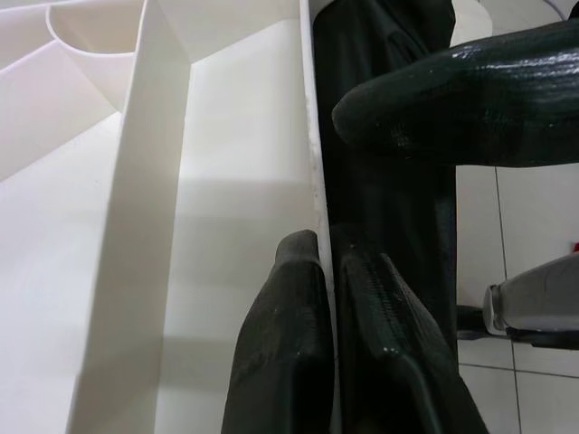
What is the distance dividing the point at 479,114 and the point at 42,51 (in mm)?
189

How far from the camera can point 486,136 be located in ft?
0.277

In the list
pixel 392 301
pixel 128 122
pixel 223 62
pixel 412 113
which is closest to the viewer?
pixel 392 301

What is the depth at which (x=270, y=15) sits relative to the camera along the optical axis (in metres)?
0.188

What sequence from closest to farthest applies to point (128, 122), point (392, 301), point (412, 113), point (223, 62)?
1. point (392, 301)
2. point (412, 113)
3. point (128, 122)
4. point (223, 62)

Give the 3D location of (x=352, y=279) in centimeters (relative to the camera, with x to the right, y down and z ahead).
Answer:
(1.1, 1.2, 6.8)

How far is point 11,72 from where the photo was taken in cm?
17.0

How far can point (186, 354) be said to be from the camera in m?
0.133

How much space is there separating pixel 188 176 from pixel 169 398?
0.296ft

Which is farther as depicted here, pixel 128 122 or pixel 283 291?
pixel 128 122

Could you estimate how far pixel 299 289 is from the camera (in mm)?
68

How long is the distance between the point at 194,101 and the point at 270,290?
145 millimetres

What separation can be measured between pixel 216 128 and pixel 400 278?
132 mm

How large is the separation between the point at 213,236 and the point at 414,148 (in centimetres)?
8.9

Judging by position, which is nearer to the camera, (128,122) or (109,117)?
(128,122)

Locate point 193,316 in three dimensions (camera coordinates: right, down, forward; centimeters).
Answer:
(-3.8, 3.7, 13.8)

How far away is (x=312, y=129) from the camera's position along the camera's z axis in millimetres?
90

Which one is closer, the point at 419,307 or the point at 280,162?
the point at 419,307

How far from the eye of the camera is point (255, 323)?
0.217 feet

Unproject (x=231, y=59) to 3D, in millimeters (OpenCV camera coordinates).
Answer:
(-33, -84, 195)

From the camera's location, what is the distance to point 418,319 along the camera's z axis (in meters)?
0.060

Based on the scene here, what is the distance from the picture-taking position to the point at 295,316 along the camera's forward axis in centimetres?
6.3
